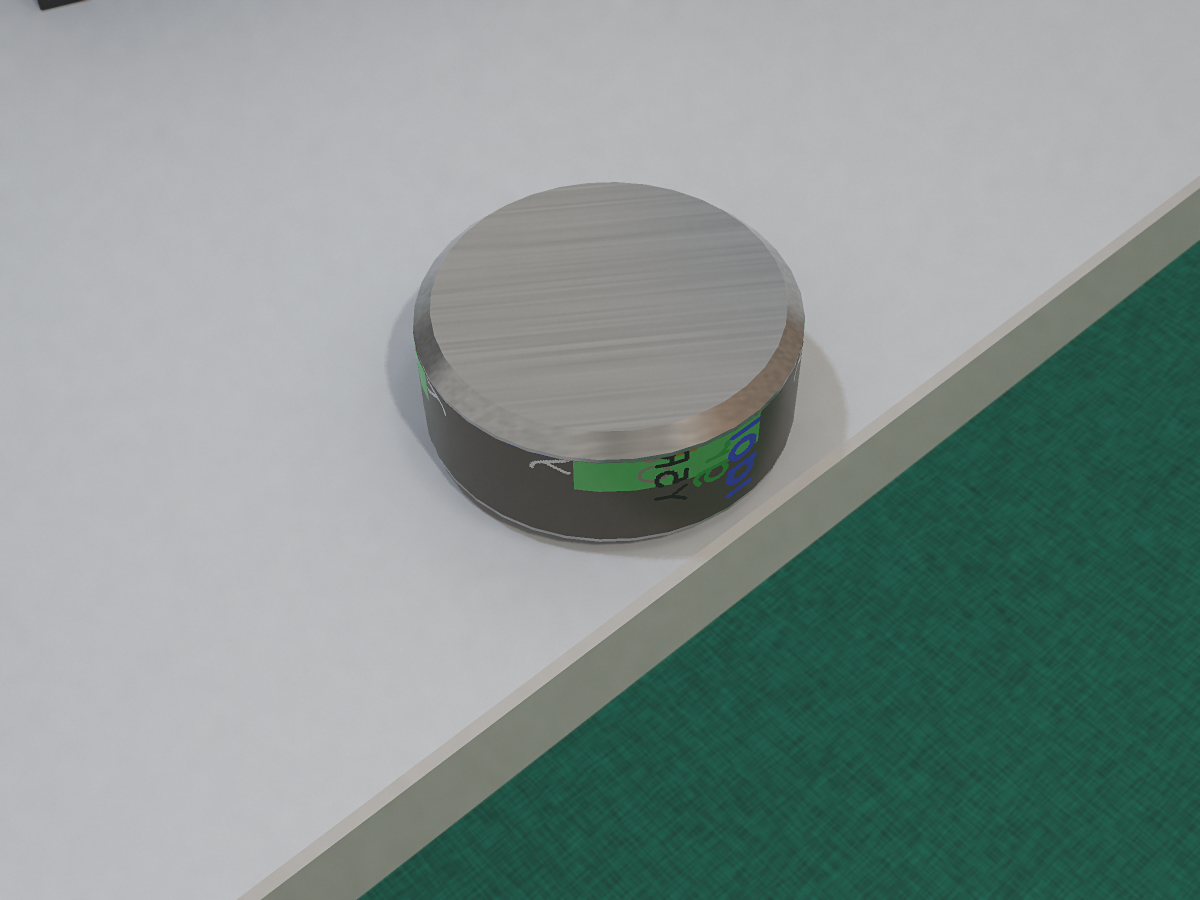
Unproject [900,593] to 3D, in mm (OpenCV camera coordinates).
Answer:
(233, 111, 1186)

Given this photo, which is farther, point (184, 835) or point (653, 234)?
point (653, 234)

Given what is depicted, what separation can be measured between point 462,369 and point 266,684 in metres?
0.075

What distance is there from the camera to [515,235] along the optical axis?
34.2 cm

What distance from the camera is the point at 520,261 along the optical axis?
1.105 feet

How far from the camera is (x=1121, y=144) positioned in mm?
416

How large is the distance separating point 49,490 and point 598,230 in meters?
0.136

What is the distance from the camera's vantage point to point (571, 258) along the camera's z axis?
33.7 cm

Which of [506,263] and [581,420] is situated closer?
[581,420]

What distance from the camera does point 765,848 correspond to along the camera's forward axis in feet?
3.443

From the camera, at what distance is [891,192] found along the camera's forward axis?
1.326 ft

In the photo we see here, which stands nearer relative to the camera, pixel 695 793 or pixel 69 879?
pixel 69 879

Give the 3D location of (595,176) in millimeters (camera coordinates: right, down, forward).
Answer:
(-1, -73, 410)

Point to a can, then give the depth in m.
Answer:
(609,360), 0.317 m

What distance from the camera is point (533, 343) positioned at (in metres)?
0.320

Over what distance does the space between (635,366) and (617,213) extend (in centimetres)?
4.8

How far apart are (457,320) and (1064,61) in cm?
21.8

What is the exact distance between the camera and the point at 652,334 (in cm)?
32.2
